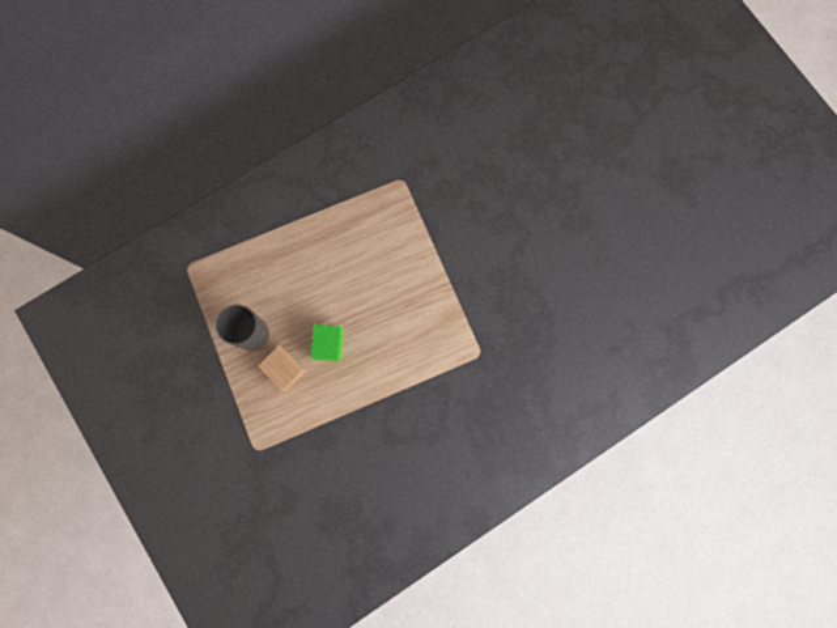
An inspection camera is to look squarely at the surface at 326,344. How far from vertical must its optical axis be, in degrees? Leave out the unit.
0
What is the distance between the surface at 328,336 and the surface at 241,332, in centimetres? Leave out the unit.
13.8
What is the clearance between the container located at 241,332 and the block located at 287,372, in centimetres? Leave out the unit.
2.1
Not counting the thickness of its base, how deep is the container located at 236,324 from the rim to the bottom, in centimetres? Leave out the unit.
8.1
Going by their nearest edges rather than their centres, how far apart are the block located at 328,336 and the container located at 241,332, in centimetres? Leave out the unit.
6.9
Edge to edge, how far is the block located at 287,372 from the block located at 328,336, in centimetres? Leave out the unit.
1.8
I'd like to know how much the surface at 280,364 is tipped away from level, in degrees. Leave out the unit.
0
